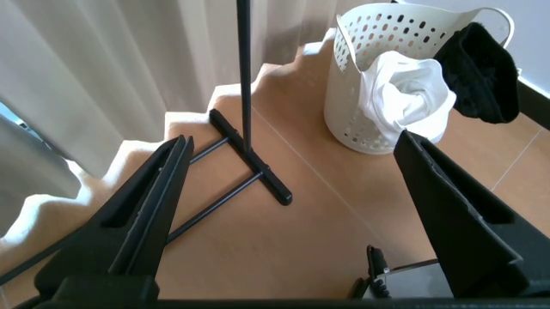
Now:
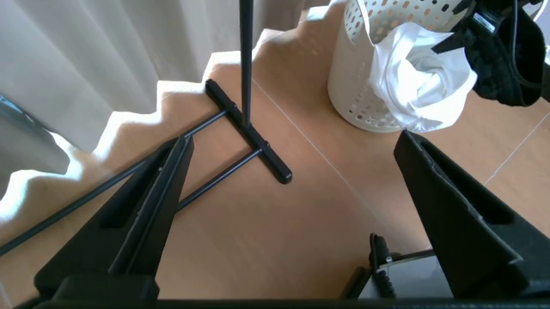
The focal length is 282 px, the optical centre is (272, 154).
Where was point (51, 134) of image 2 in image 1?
[66, 161]
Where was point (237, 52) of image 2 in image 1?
[238, 83]
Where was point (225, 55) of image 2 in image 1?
[228, 87]
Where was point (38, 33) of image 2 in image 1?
[63, 69]
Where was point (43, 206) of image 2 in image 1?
[53, 230]
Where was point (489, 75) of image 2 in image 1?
[468, 95]
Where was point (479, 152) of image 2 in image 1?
[474, 171]
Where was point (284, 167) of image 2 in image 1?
[284, 189]
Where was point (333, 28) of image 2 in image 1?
[327, 61]
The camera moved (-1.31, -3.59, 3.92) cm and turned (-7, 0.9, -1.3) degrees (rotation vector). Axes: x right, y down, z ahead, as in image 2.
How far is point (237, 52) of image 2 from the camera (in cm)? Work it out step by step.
Match in image 1: (238, 83)
Lens distortion: small
With the camera's turn undone = (238, 83) rotated by (7, -0.9, 1.3) degrees = (234, 44)
Parallax in y = 44 - 52 = -8 px, too small to triangulate
Depth ~ 95.3 cm
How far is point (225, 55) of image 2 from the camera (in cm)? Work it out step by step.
Match in image 1: (228, 87)
Lens distortion: small
With the camera's turn undone = (228, 87) rotated by (7, -0.9, 1.3) degrees = (224, 48)
Parallax in y = 48 - 55 = -7 px, too small to triangulate
Depth ~ 94.9 cm
